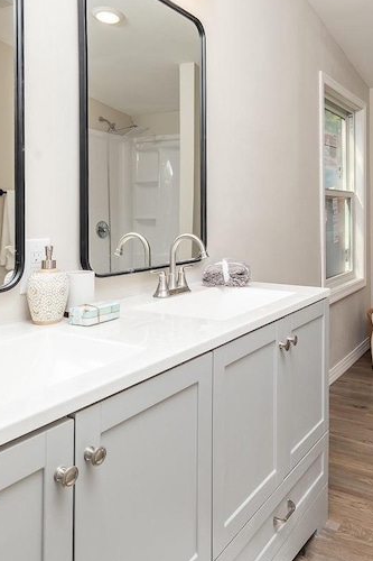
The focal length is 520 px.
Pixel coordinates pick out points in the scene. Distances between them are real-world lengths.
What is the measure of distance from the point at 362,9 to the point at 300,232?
140cm

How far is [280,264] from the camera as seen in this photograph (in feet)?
8.48

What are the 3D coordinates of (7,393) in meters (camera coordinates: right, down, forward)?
(-0.34, 0.21, 1.10)

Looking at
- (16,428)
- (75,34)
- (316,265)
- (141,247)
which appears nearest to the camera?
(16,428)

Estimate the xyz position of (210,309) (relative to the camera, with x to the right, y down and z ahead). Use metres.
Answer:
(0.08, 0.09, 1.77)

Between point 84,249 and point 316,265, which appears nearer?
point 84,249

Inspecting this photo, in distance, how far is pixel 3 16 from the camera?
3.91 feet

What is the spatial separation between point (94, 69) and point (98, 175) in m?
0.30

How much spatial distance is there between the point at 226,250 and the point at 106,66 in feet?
3.00

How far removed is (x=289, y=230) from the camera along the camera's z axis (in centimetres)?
267

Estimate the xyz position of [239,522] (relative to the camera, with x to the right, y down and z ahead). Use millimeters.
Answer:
(139, 590, 1377)

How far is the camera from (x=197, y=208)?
6.31 feet

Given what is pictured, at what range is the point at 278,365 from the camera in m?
1.51

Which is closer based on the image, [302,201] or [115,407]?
[115,407]

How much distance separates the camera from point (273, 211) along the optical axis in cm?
250

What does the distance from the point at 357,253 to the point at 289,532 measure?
2653 mm

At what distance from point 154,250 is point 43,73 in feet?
2.19

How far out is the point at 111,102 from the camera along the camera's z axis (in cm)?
153

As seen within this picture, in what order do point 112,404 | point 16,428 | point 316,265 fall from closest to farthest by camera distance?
point 16,428 < point 112,404 < point 316,265

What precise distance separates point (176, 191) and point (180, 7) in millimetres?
667

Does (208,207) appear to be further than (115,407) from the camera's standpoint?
Yes

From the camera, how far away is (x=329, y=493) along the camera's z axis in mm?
2159

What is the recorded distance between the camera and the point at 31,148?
51.6 inches
